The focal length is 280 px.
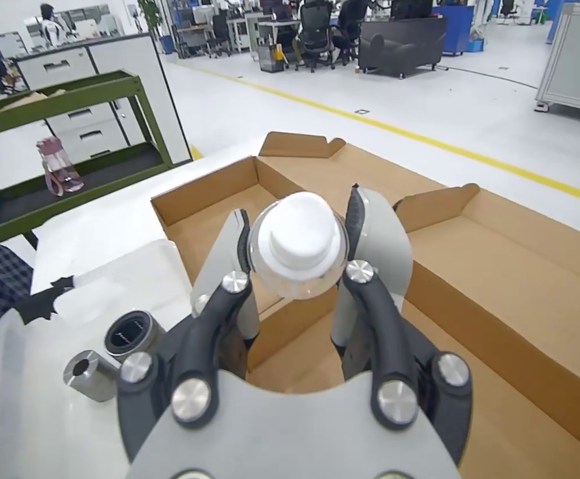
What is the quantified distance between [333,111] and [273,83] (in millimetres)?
1533

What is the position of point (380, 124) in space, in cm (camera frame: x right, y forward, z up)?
(77.6, 224.3, 99.0)

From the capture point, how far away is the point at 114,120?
5.757ft

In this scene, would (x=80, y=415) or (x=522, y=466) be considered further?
(x=80, y=415)

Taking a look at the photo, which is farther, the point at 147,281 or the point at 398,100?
the point at 398,100

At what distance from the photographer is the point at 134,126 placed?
5.983 ft

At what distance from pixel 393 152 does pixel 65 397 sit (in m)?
1.982

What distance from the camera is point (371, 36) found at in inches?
127.17

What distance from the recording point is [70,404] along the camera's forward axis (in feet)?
1.082

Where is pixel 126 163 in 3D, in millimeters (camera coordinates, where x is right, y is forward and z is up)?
(-705, 1184, 328)

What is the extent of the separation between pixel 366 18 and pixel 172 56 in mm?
4674

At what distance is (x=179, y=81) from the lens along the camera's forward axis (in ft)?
14.313

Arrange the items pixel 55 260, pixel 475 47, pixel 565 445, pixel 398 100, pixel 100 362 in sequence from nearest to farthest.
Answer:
pixel 565 445, pixel 100 362, pixel 55 260, pixel 398 100, pixel 475 47

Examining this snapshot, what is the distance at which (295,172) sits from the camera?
0.508 m

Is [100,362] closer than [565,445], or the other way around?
[565,445]

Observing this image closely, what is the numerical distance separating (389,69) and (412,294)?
13.132ft

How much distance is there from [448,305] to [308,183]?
0.281 m

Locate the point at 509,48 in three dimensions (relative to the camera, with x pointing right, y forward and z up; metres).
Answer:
(4.056, 4.240, 3.505)

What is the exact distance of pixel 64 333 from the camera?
356mm

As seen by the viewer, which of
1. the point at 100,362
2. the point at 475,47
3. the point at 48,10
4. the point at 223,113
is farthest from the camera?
the point at 48,10

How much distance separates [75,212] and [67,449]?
1.656ft

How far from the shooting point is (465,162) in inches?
65.47

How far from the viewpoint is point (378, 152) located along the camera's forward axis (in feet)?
6.166
